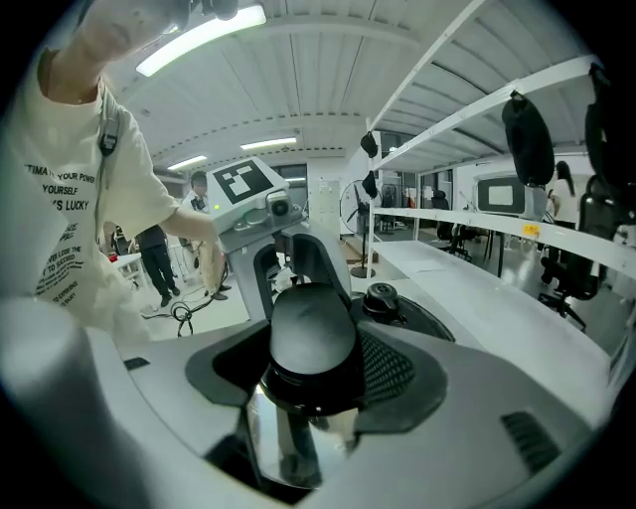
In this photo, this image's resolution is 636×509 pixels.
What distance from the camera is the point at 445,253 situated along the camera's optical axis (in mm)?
1117

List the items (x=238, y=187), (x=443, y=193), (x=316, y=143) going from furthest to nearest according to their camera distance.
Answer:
(x=316, y=143) → (x=443, y=193) → (x=238, y=187)

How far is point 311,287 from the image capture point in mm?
112

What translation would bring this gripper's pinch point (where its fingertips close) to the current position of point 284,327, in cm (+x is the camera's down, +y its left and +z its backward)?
(-0.6, 1.2, 2.2)

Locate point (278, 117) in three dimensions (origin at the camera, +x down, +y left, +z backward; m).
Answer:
(-2.587, 0.710, -2.329)

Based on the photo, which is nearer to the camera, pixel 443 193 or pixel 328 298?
pixel 328 298

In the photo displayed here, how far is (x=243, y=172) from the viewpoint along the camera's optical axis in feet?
0.503

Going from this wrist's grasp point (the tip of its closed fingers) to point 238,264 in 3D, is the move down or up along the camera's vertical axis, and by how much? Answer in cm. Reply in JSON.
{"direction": "up", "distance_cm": 3.9}

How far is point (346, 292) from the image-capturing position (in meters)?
0.132

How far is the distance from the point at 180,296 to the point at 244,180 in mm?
2762

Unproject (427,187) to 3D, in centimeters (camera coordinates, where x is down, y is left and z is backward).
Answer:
(-229.4, -409.5, -448.9)

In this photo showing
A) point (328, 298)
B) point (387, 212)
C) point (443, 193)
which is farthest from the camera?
point (443, 193)

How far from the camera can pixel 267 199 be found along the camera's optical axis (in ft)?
0.491

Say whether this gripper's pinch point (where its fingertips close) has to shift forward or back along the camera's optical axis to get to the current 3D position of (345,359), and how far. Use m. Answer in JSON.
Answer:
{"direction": "back", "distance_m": 0.039}

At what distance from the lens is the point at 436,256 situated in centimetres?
104.3

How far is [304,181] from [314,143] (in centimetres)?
114.2

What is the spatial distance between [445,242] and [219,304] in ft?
12.254

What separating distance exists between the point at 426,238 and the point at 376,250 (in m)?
3.101

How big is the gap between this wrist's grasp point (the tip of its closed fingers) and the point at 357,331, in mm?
41

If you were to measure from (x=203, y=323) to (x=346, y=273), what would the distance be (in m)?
1.953

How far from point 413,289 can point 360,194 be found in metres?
1.548

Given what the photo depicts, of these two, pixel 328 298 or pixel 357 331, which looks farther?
pixel 328 298

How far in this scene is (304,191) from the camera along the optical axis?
4423 mm

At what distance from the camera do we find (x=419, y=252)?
119.9 centimetres

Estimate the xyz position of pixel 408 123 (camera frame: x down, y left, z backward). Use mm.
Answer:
(-1211, -895, -1042)

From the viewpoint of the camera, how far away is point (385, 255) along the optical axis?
4.021 feet

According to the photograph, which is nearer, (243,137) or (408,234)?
(243,137)
